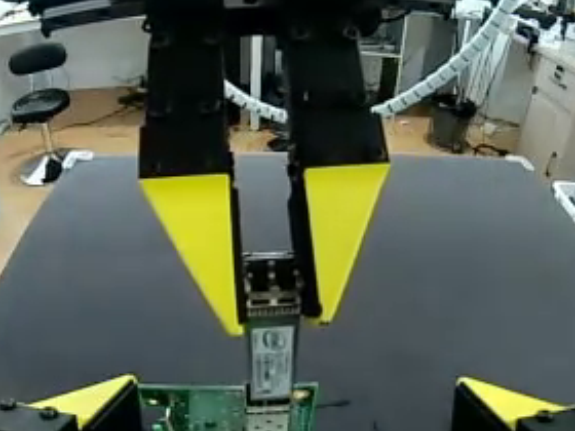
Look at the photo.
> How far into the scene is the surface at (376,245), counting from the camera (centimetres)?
roughly 43.8 cm
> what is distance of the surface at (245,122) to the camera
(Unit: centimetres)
roughly 235.5 cm
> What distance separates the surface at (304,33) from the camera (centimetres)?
roughly 12.9 cm
